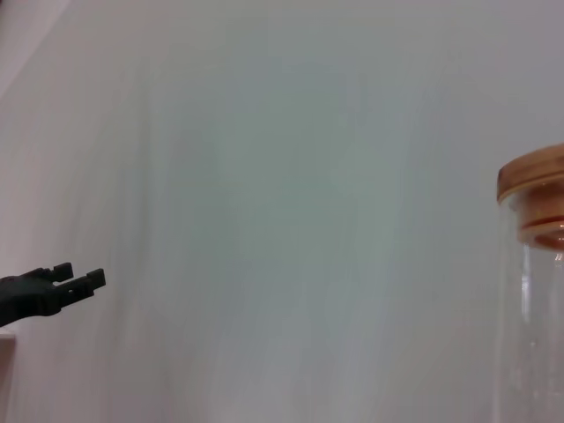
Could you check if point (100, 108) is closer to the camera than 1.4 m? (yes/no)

yes

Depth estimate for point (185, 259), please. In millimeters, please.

464 mm

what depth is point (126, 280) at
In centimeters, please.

53.7 cm

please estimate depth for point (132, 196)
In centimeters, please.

55.5 cm

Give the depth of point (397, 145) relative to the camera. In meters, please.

0.349 m

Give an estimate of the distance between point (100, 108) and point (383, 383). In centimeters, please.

49.1 cm

